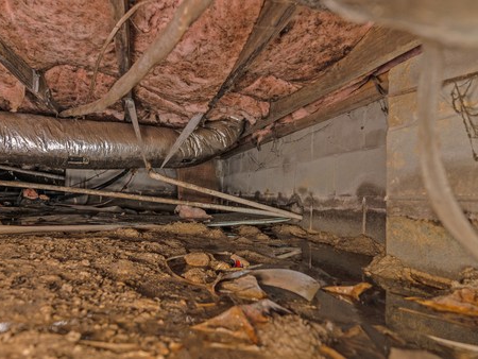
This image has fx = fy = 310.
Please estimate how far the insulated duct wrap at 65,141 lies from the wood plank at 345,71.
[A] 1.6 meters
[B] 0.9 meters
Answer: A
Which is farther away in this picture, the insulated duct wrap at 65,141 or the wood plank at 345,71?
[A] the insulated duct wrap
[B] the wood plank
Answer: A
